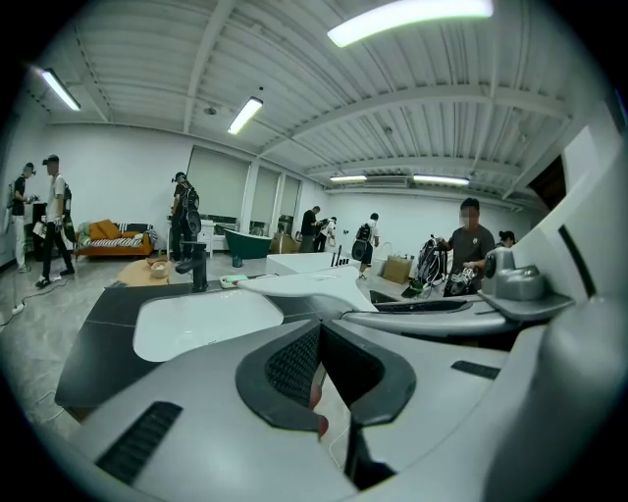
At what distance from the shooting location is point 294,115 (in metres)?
1.95

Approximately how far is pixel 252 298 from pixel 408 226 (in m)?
4.35

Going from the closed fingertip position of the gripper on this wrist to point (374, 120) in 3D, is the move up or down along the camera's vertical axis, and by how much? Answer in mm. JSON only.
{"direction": "up", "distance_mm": 2041}

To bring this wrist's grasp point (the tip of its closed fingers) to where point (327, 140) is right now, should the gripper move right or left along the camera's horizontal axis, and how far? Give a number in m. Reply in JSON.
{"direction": "right", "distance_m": 0.207}

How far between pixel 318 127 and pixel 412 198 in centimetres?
317.9

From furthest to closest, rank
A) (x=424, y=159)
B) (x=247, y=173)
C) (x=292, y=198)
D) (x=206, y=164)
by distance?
(x=292, y=198)
(x=247, y=173)
(x=206, y=164)
(x=424, y=159)

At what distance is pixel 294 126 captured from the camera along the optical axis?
7.506 feet

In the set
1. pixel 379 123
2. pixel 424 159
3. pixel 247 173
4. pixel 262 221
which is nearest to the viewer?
pixel 379 123

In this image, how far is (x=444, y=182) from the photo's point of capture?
116.29 inches

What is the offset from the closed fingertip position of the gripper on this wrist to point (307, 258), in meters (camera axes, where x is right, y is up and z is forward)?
(-0.140, -0.086, 2.006)

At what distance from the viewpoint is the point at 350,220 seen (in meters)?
4.81

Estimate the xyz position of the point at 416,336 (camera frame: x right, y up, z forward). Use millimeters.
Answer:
(52, -46, 62)

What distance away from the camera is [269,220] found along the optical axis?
435.3cm

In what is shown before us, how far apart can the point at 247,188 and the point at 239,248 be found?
5.487ft

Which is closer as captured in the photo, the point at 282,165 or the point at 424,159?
the point at 424,159

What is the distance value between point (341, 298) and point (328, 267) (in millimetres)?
1757

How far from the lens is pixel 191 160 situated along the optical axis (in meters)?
2.48

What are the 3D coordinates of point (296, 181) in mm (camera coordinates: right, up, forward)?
(-668, 2244, 4669)

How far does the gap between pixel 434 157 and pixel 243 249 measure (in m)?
4.48

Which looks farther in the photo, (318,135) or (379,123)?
(318,135)

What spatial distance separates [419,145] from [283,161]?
339.6 cm

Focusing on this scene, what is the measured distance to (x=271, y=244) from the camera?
13.104 ft

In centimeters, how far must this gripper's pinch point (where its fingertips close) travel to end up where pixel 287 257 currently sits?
193.4

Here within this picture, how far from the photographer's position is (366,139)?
7.693 feet

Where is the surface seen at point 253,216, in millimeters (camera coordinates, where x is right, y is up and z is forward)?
(-1794, 928, 3961)

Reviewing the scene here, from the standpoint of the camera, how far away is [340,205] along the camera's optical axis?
501.3 cm
